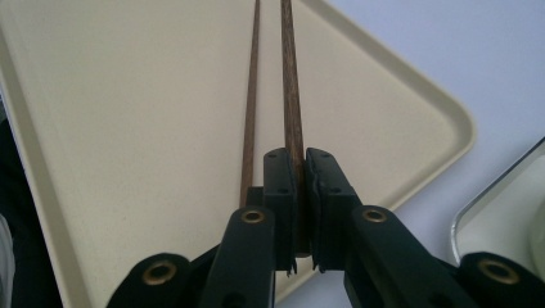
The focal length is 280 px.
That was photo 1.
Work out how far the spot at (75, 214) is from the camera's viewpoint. 165 millimeters
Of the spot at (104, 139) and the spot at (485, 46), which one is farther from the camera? the spot at (485, 46)
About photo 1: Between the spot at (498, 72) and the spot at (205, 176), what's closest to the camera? the spot at (205, 176)
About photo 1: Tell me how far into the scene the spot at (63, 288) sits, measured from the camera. 136 millimeters
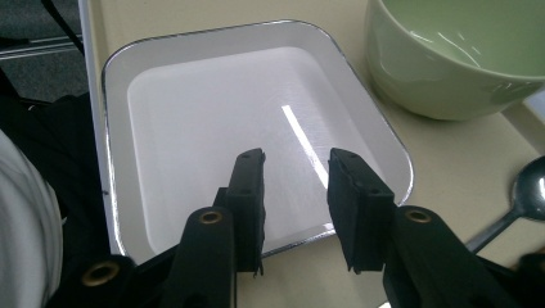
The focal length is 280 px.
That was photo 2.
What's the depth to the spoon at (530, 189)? 163 millimeters
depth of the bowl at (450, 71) 132 millimeters
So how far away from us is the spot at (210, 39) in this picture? 211 millimeters
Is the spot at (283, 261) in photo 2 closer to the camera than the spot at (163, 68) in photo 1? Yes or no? yes
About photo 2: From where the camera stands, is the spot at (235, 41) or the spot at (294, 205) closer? the spot at (294, 205)
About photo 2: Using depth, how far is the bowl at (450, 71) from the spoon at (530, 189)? 95 millimeters
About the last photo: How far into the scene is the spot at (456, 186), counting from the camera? 170 millimeters
